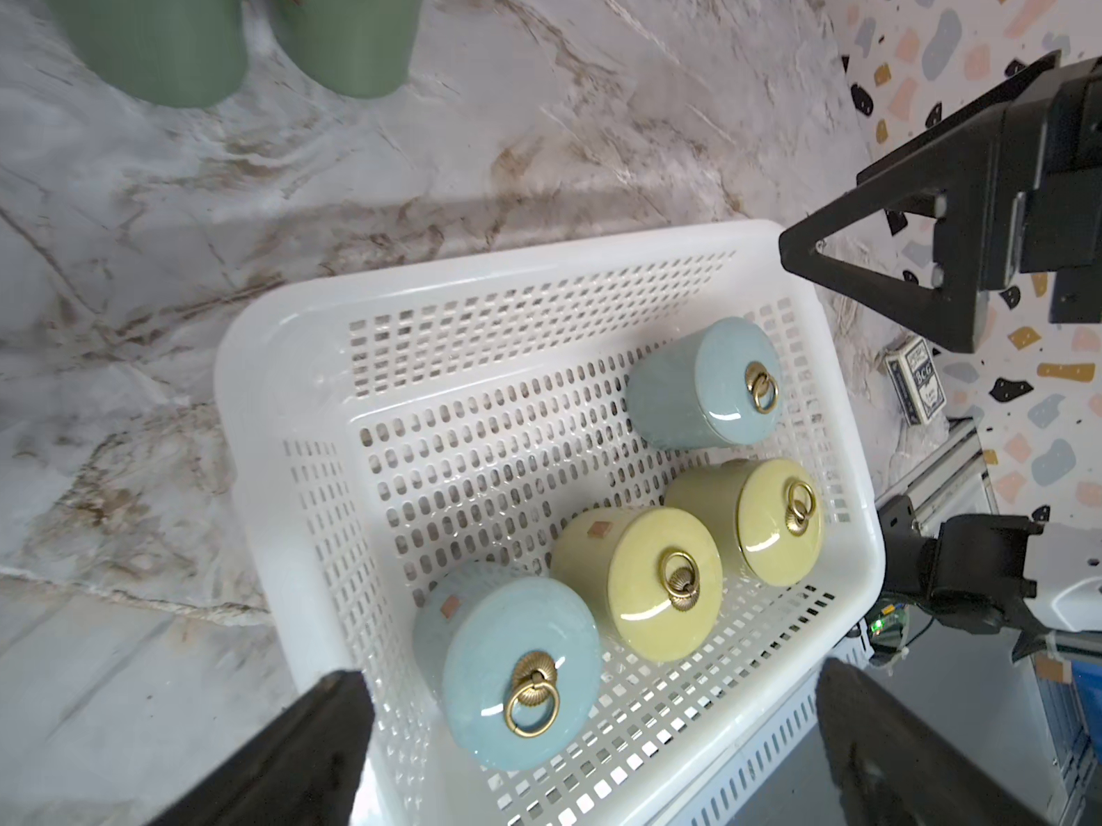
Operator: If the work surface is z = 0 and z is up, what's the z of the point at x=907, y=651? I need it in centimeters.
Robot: Its height is 0.0 centimeters.
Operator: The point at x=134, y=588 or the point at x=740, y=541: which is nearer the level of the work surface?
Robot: The point at x=134, y=588 is lower.
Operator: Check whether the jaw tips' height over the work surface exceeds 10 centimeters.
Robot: Yes.
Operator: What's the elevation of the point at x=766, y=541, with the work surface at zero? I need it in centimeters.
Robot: It's 9.5 centimeters up.
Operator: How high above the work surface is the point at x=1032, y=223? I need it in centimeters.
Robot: Its height is 25.5 centimeters.
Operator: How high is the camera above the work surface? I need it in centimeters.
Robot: The camera is at 30.8 centimeters.
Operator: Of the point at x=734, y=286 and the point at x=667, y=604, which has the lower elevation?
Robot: It's the point at x=734, y=286.
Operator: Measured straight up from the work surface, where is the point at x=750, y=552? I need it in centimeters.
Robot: Its height is 9.1 centimeters.
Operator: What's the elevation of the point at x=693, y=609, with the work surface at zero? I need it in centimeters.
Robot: It's 9.7 centimeters up.
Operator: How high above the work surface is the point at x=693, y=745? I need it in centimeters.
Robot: It's 9.9 centimeters up.
